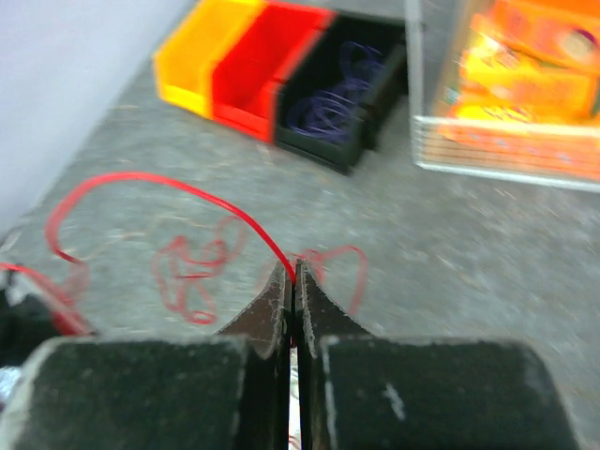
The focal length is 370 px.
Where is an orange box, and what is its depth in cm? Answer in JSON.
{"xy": [557, 32], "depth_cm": 27.3}
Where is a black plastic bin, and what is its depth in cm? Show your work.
Position in the image: (320, 72)
Edge pixels: (305, 156), (386, 19)
Size in pixels = √((386 - 305)² + (156 - 19)²) = 159 px
Actual size ≈ 18.1 cm
Depth = focal length · actual size / size in pixels = 370 · 18.1 / 159 = 42.1 cm
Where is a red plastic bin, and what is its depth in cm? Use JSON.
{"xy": [248, 77], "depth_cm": 53.4}
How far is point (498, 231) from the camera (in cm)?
35.5
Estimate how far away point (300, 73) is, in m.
0.438
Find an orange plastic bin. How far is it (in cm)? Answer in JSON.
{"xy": [186, 60], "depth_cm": 57.8}
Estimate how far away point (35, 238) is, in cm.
59.0
